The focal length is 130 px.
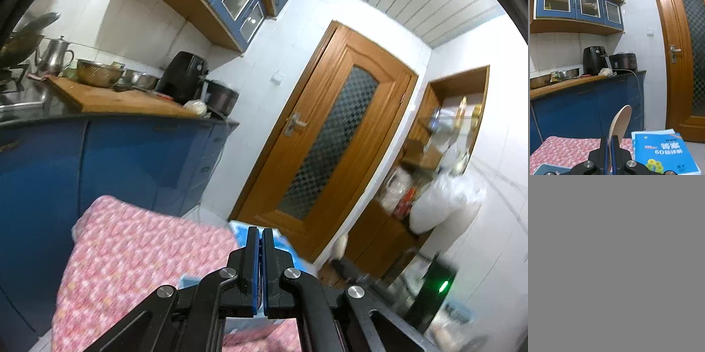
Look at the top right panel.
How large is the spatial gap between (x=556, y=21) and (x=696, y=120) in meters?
1.617

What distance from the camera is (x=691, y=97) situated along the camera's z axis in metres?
1.133

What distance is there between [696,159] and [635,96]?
3.049 feet

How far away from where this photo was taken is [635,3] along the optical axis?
4.408 feet

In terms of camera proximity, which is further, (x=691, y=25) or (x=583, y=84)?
(x=691, y=25)

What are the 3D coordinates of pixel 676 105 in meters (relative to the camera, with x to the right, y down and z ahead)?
(0.618, 0.165, 1.221)

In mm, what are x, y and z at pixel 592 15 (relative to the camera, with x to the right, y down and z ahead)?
(-222, -718, 1084)

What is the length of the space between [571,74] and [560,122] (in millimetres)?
497

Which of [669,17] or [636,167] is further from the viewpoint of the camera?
[669,17]

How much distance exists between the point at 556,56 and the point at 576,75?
331mm

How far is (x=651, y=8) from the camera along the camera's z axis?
125.1cm

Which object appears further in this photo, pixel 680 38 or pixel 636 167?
pixel 680 38

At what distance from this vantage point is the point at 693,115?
1156 mm

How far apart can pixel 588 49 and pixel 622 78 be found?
41.5cm

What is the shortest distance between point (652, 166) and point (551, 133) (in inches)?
22.42

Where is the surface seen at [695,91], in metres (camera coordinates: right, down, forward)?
(0.789, 0.008, 1.116)

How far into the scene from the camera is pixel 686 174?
0.814ft

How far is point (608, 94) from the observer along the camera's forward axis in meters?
0.999

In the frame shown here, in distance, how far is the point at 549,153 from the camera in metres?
0.385

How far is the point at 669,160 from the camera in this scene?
1.051 feet

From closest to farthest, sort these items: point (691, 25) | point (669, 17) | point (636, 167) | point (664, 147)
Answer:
1. point (636, 167)
2. point (664, 147)
3. point (691, 25)
4. point (669, 17)

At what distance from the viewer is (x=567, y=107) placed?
0.703 metres

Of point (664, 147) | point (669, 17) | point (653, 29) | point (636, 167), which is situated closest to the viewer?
point (636, 167)
